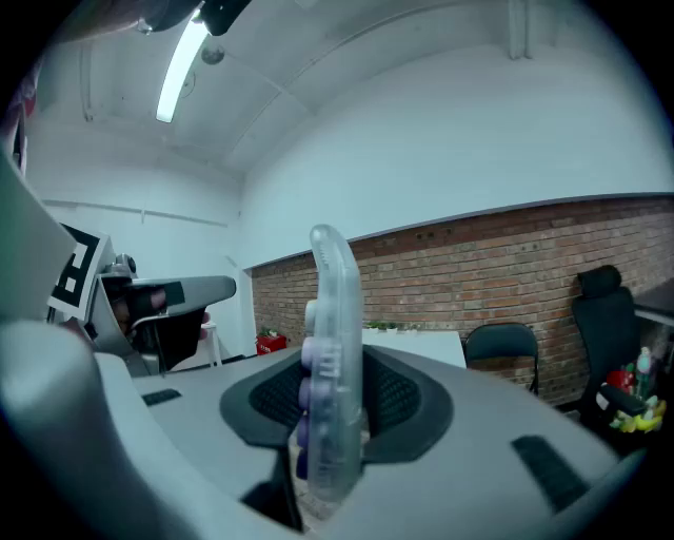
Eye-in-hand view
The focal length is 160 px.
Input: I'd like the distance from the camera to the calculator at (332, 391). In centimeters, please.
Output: About 7.8 cm from the camera.
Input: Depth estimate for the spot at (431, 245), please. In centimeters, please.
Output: Around 91.5 cm.
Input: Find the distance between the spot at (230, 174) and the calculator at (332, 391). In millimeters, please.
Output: It's about 3155 mm.
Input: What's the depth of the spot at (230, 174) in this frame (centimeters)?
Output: Looks like 211.5 cm.
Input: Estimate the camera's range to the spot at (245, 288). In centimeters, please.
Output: About 218.5 cm.
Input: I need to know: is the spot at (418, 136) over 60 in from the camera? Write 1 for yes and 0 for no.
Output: 0
